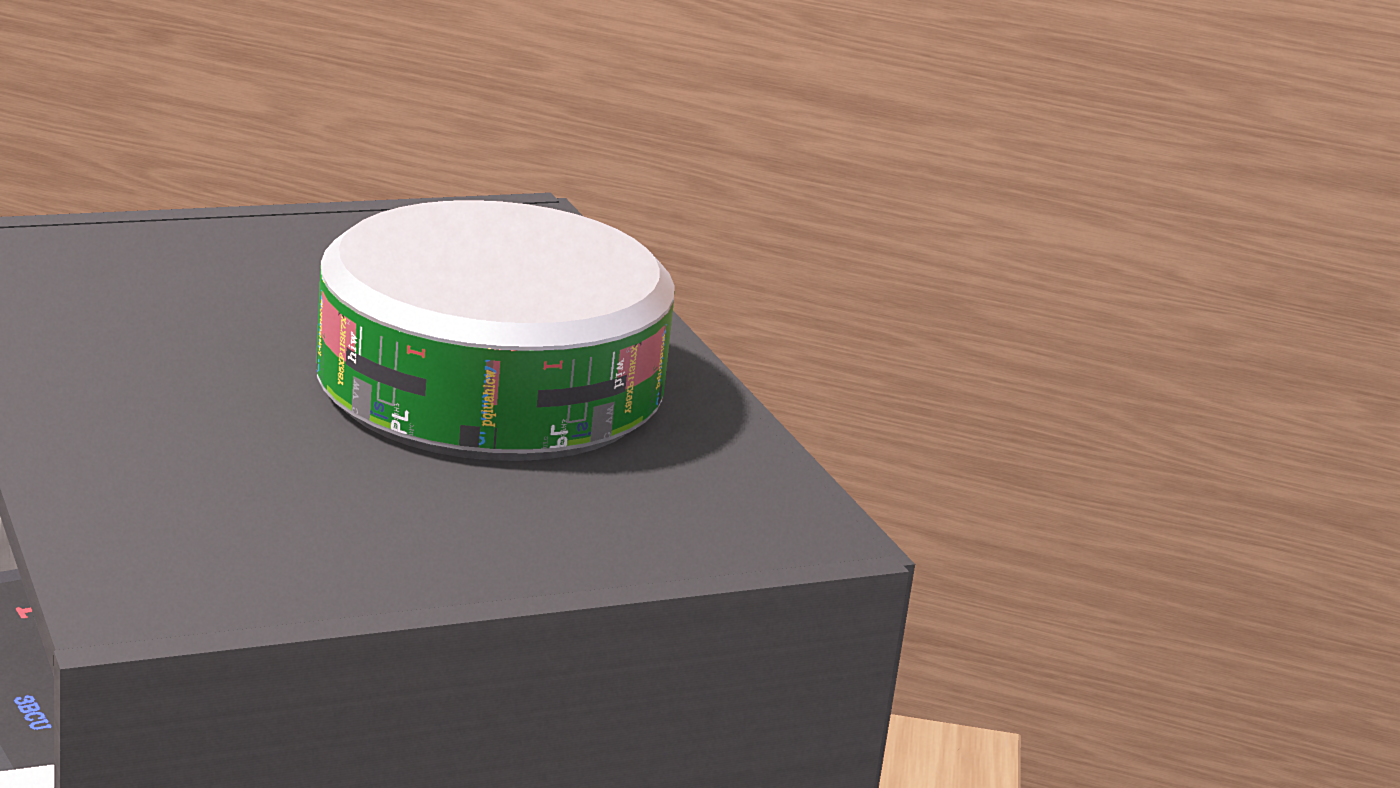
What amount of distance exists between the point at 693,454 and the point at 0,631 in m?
0.175

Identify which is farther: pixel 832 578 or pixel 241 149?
pixel 241 149

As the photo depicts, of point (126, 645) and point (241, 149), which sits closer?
point (126, 645)

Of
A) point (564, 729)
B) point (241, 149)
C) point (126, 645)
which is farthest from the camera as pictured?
point (241, 149)

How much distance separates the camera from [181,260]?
664mm

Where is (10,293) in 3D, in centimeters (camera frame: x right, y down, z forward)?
(-17.6, -2.6, 63.3)

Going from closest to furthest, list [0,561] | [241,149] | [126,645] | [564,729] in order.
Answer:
[126,645], [564,729], [0,561], [241,149]

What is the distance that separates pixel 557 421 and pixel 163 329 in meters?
0.116

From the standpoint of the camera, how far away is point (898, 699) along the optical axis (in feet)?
8.961

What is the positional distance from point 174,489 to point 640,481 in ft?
0.347

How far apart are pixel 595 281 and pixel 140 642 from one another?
0.502 feet

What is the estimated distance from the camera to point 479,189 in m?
2.648

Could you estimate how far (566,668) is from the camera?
523mm

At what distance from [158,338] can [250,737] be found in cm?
15.1

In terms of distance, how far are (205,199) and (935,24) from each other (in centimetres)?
85.4

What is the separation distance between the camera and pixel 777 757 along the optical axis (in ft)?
1.825

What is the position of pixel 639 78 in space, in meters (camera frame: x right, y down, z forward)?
(-0.062, -0.323, 2.546)

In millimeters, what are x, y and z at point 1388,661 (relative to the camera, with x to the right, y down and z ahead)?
(705, 274, 2544)

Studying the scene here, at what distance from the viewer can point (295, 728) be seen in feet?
1.648

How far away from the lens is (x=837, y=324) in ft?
8.478

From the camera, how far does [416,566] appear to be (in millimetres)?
527

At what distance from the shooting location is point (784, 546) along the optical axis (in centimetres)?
55.3

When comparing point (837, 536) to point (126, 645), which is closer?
point (126, 645)
